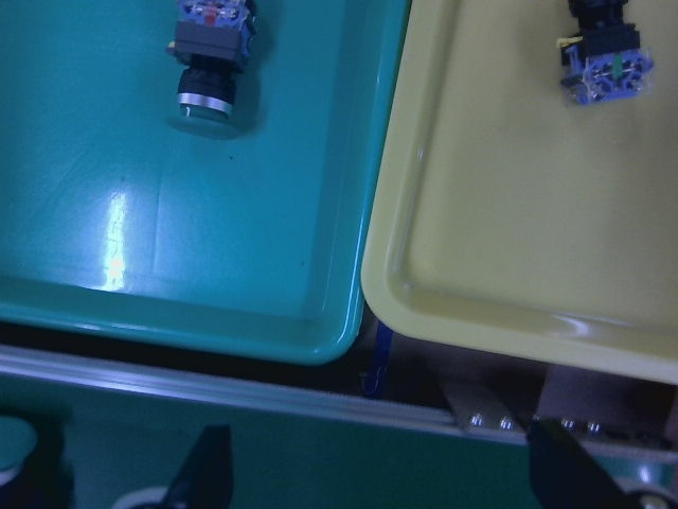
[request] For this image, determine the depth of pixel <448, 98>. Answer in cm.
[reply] 28.0 cm or so.
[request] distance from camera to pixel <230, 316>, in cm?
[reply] I'd say 29.5 cm.
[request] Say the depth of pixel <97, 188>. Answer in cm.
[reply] About 28.8 cm from the camera.
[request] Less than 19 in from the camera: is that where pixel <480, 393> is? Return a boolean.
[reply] True
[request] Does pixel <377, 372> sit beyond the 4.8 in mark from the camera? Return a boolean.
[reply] True
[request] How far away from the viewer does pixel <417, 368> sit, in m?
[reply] It's 0.307 m away.
